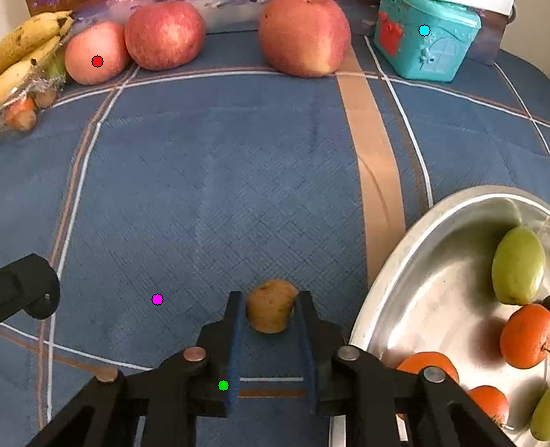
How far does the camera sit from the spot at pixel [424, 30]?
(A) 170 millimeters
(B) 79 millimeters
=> (A) 170 millimeters
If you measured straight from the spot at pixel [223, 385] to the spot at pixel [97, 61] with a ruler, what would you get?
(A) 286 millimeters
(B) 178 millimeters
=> (A) 286 millimeters
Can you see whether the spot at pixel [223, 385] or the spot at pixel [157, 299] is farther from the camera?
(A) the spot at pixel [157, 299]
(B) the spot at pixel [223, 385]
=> (A) the spot at pixel [157, 299]
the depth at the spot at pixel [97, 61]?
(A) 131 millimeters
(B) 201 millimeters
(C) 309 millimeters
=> (B) 201 millimeters
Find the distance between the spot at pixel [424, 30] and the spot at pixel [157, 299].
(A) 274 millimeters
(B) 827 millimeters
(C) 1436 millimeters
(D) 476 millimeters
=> (A) 274 millimeters
